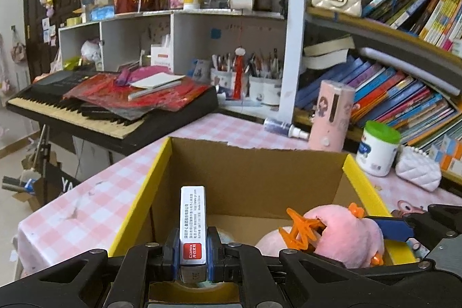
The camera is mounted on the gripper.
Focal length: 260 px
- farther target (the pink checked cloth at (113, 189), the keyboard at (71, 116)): The keyboard.
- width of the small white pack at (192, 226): 14 mm.
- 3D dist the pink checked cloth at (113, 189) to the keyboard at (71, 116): 405 mm.
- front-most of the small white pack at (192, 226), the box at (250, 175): The small white pack.
